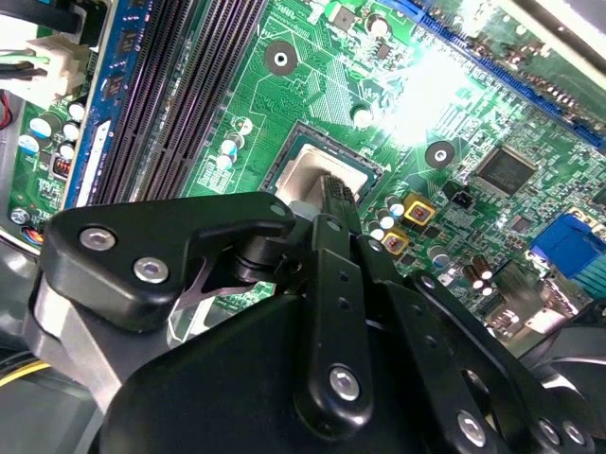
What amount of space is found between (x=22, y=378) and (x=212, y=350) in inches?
9.43

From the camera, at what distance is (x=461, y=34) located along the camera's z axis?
4.54 inches

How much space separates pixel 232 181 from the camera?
0.541 feet

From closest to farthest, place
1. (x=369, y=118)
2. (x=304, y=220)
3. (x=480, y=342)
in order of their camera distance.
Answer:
(x=480, y=342) → (x=304, y=220) → (x=369, y=118)

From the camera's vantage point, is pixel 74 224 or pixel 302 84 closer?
pixel 74 224

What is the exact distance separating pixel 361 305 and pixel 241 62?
0.102 meters

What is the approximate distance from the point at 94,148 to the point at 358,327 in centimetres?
11.2

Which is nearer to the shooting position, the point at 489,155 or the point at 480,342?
the point at 480,342

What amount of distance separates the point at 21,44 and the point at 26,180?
2.80 inches

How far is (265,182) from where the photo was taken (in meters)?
0.163

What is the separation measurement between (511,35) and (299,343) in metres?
0.079

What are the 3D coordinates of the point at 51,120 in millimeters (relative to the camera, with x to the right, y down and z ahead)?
(-98, -41, 145)

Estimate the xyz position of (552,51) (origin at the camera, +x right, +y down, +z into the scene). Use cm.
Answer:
(4.9, -3.4, 7.2)

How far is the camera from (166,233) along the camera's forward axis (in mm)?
82

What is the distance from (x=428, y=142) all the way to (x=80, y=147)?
0.426 feet

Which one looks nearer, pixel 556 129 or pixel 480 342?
pixel 480 342

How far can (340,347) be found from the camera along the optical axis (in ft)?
0.230

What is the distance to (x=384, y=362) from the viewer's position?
0.082 metres

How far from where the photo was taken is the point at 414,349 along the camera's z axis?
3.16 inches

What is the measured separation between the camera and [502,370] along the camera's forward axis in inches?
3.80

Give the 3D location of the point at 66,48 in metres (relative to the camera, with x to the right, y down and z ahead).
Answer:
(-0.079, -0.059, 0.124)

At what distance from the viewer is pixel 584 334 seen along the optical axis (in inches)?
5.12

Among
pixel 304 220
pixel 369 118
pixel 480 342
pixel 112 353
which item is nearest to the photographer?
pixel 112 353
